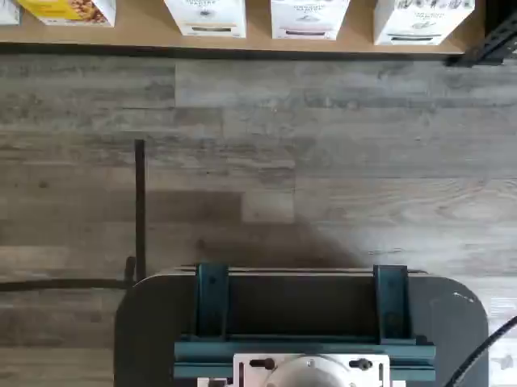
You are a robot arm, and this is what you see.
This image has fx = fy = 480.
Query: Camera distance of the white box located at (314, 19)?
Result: 814 mm.
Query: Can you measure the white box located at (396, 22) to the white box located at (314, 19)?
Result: About 132 mm, straight-line.
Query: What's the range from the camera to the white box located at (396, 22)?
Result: About 795 mm.
